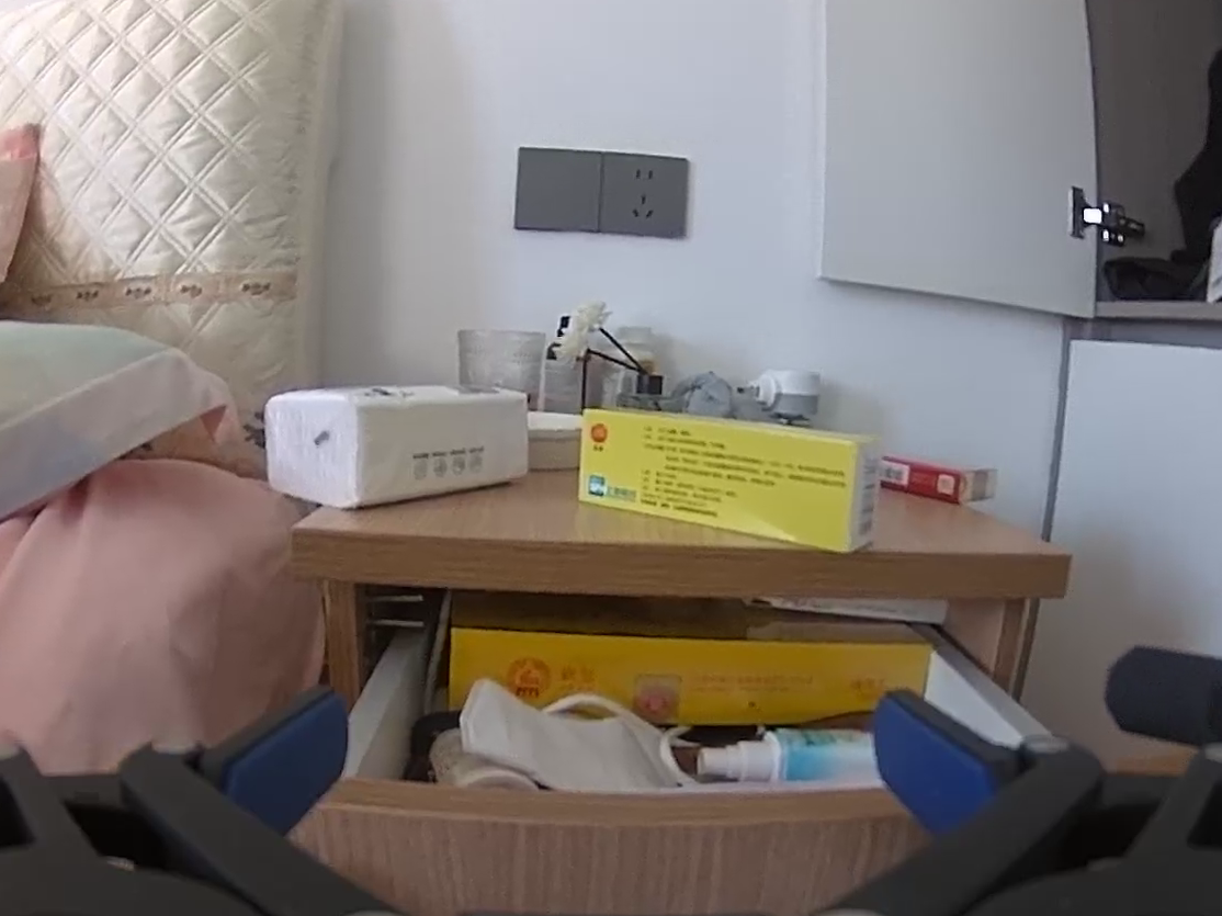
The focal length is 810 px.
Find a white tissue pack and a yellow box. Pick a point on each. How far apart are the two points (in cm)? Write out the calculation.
White tissue pack: at (395, 444), depth ≈ 40.9 cm
Yellow box: at (691, 670), depth ≈ 42.0 cm
Offset across the image ≈ 19.4 cm
Depth offset = 42.0 - 40.9 = 1.1 cm
Total distance = √(offset across the image² + depth offset²) = √(19.4² + 1.1²) = 19.4 cm
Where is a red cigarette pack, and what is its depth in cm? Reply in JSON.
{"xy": [938, 478], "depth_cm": 52.5}
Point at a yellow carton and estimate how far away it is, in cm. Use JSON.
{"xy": [730, 478], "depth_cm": 39.7}
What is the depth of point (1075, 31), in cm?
73.7
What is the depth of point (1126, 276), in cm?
76.0
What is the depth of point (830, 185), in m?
0.768
